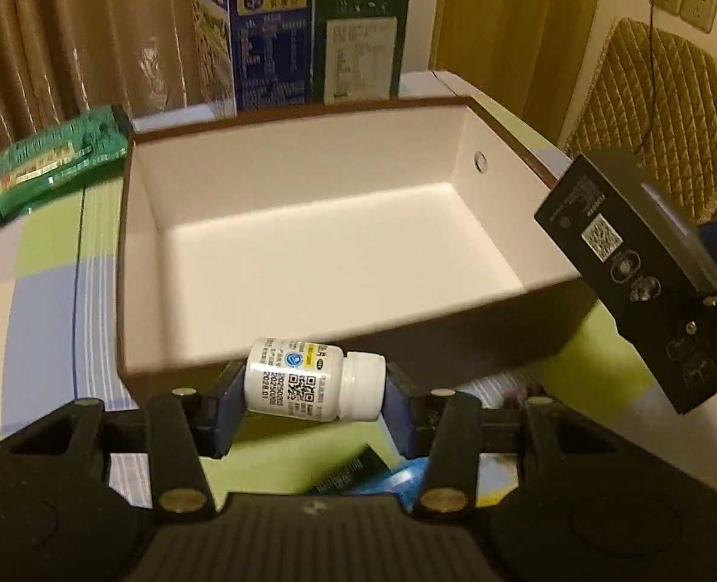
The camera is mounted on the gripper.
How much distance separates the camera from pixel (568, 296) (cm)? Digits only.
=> 27.4
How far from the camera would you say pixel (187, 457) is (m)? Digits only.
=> 0.072
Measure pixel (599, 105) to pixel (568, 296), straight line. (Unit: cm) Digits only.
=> 82.6
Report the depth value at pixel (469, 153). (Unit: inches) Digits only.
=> 17.3
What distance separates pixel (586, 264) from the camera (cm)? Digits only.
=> 18.5
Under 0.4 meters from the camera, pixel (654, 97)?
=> no
